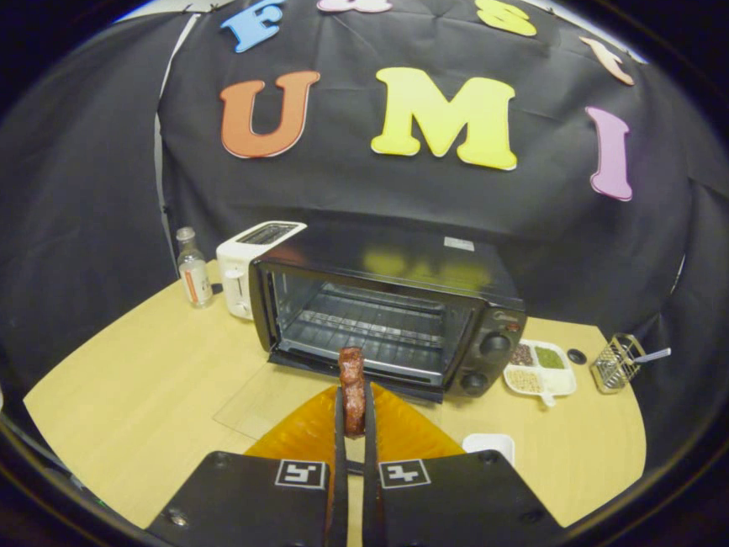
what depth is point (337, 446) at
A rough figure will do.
About 8 centimeters.
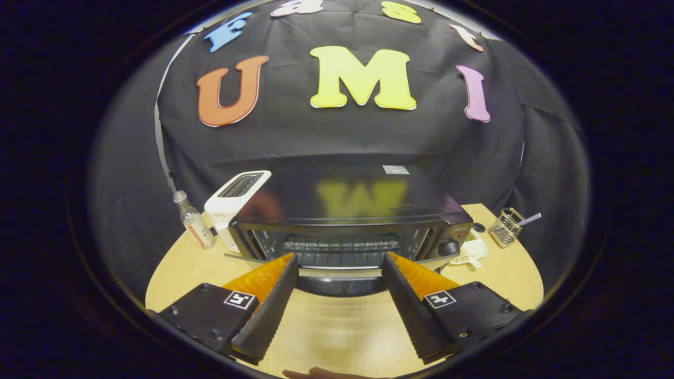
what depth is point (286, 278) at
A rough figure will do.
About 11 centimeters.
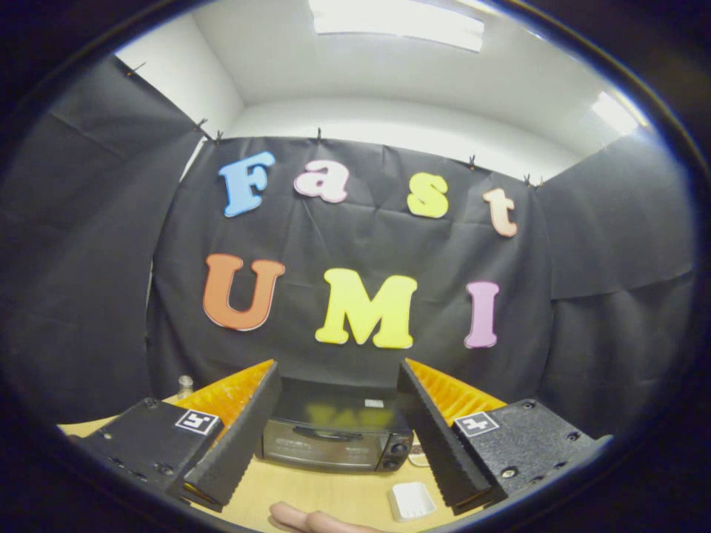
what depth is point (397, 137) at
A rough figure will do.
About 116 centimeters.
